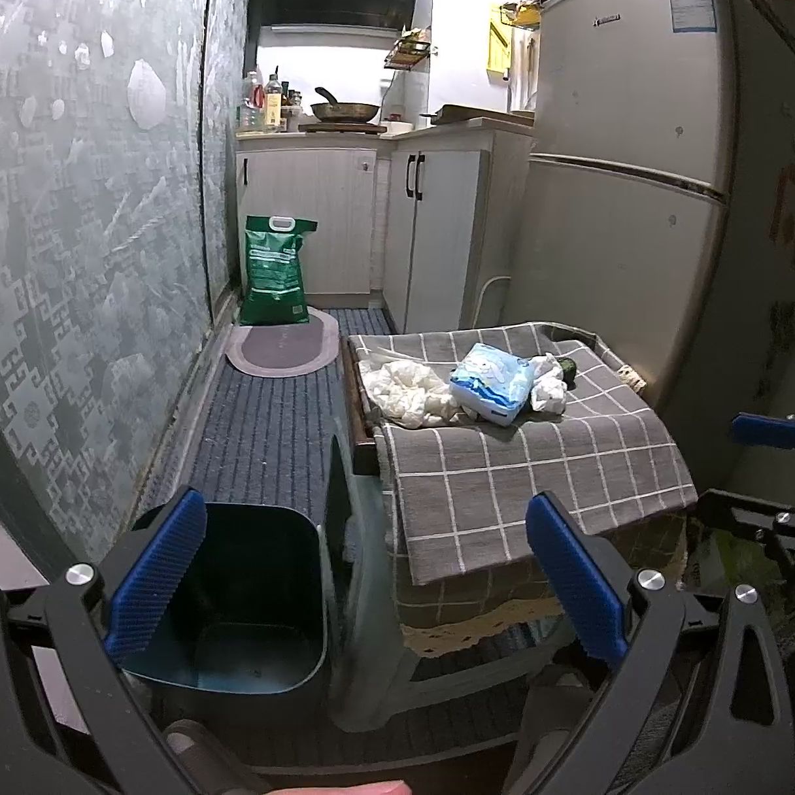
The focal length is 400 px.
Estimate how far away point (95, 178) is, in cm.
42.2
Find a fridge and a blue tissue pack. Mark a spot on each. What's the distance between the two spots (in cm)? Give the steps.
Fridge: at (673, 215), depth ≈ 30.1 cm
Blue tissue pack: at (491, 383), depth ≈ 29.0 cm
Difference in the image plane ≈ 28.8 cm
Depth difference = 30.1 - 29.0 = 1.1 cm
Total distance = √(difference in the image plane² + depth difference²) = √(28.8² + 1.1²) = 28.8 cm
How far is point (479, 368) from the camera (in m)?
0.299
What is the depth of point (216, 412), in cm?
104.3
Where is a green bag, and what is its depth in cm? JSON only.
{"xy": [273, 297], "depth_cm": 146.7}
